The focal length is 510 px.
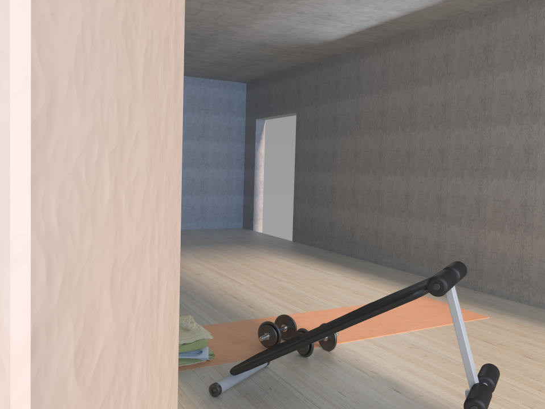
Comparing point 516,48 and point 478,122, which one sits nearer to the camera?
point 516,48

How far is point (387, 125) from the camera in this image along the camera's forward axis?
20.1 ft

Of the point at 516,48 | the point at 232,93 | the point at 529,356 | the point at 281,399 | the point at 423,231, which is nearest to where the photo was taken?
the point at 281,399

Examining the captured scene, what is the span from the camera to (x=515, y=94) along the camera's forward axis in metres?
4.61

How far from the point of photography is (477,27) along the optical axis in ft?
16.3

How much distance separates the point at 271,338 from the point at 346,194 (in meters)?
3.94

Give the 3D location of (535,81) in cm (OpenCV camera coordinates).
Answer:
(232, -108, 444)

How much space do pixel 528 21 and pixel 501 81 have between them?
56 centimetres

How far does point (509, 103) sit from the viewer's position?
4665 millimetres

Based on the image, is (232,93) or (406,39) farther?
(232,93)

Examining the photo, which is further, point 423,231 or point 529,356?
point 423,231

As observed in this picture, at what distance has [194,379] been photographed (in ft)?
9.03

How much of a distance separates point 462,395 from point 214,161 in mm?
7333

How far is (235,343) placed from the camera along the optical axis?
3.33 meters

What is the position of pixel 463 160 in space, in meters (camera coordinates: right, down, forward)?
(1.95, -0.45, 5.14)

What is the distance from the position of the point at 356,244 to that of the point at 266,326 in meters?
3.68

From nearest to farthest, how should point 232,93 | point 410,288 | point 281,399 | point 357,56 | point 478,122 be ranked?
point 410,288 < point 281,399 < point 478,122 < point 357,56 < point 232,93

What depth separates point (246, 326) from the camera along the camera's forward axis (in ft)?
12.1

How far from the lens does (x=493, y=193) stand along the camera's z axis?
4.82 meters

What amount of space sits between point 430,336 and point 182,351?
1.79 meters

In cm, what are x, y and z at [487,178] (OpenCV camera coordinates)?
(209, -25, 488)

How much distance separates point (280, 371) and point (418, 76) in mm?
3999

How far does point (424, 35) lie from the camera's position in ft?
18.3
